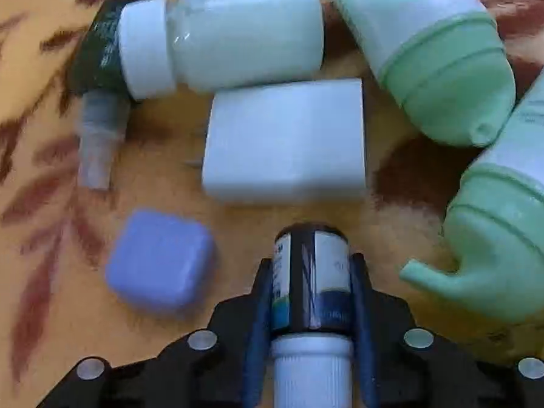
**Question:** The white block: how wide in cm? Roughly is fine.
**Answer:** ~5 cm.

**Question:** What's the distance to the white block from the camera position in cm? Roughly is fine.
**Answer:** ~11 cm.

**Question:** What depth does the camera see the small dropper bottle at in cm? Roughly is fine.
**Answer:** ~9 cm.

